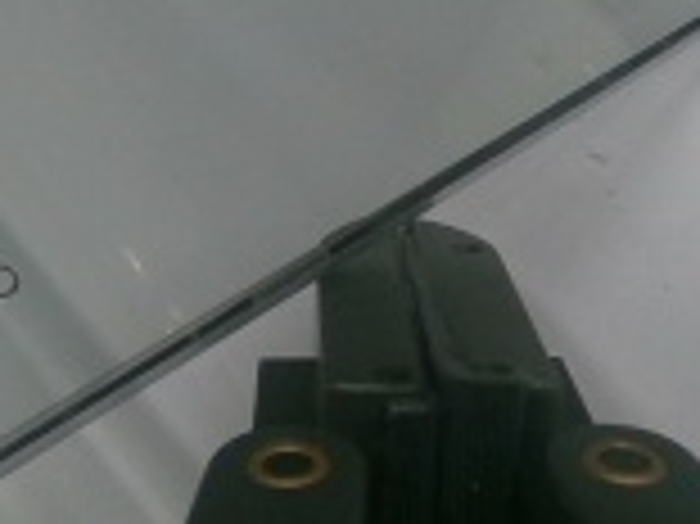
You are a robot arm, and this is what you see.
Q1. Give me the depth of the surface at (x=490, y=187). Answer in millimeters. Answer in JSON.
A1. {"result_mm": 125}

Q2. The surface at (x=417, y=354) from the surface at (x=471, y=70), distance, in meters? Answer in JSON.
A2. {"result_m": 0.059}

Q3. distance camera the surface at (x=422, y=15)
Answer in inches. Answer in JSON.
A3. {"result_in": 5.3}

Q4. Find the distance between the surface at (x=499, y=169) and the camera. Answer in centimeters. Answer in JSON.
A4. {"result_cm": 12.6}

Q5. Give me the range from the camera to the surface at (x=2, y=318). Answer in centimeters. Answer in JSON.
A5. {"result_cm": 10.9}

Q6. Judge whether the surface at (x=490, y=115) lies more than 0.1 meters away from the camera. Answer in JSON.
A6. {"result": true}

